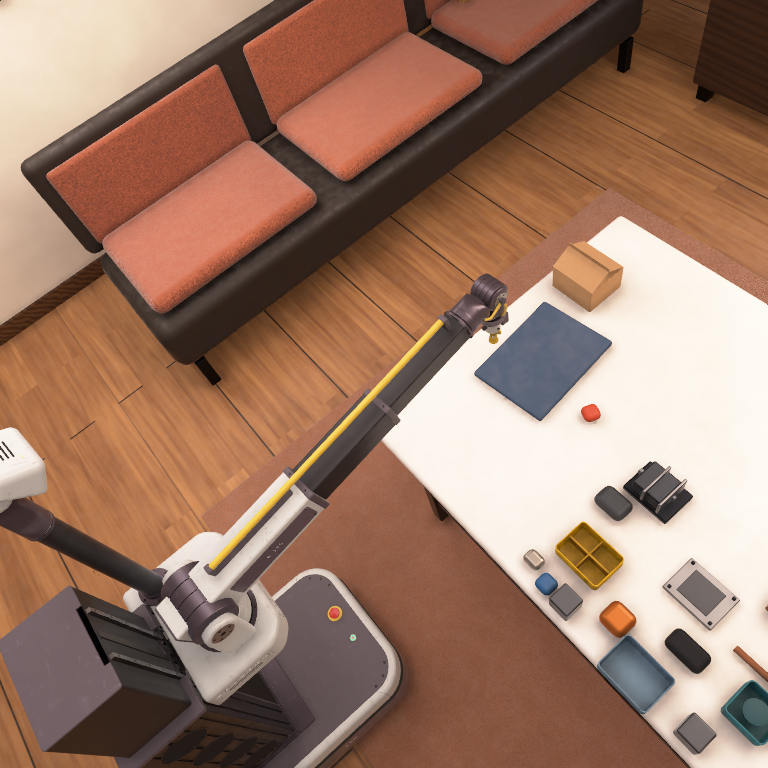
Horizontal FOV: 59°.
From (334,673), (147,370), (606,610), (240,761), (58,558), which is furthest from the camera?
(147,370)

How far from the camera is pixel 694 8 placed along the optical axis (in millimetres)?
3699

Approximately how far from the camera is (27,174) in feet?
8.376

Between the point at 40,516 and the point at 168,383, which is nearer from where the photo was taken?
the point at 40,516

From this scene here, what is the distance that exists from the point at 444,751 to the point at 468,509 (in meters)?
0.910

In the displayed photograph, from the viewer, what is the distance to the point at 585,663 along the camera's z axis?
7.137 ft

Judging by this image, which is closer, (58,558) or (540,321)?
(540,321)

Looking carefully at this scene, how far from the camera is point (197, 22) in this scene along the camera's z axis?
306.1 centimetres

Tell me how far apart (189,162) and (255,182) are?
0.316m

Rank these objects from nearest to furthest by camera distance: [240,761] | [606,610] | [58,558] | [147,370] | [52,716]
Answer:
1. [52,716]
2. [606,610]
3. [240,761]
4. [58,558]
5. [147,370]

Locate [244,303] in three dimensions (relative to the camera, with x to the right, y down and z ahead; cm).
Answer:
(-57.8, -33.4, 281.6)

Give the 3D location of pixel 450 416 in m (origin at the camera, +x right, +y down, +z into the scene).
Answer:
(0.186, 0.091, 1.895)

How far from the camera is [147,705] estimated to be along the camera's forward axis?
1.329m

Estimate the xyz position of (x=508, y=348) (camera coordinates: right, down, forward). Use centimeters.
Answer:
(35.7, -10.2, 194.9)

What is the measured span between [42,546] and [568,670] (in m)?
2.103

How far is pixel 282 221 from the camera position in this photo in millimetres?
2754

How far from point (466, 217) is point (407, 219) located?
28.8 cm

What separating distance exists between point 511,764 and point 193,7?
126.99 inches

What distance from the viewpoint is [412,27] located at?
3.239 m

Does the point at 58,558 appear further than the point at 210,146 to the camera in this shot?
No

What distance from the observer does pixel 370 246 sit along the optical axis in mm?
3279

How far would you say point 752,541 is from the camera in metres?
1.579

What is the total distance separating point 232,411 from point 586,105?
235.6cm
